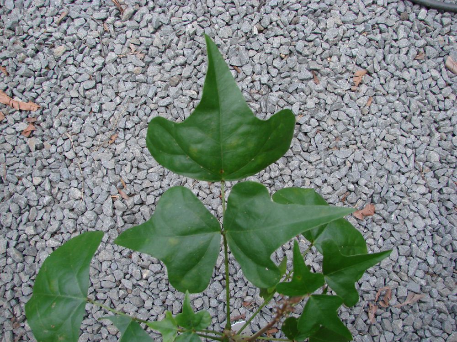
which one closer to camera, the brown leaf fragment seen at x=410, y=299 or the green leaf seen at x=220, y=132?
green leaf
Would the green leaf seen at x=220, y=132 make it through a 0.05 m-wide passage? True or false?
false
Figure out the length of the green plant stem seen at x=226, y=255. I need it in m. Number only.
0.097
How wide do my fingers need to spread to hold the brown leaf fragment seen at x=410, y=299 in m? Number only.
0.010
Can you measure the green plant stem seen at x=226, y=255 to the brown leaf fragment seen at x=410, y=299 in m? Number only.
0.272
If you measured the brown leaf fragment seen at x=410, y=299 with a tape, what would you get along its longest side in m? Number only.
0.032
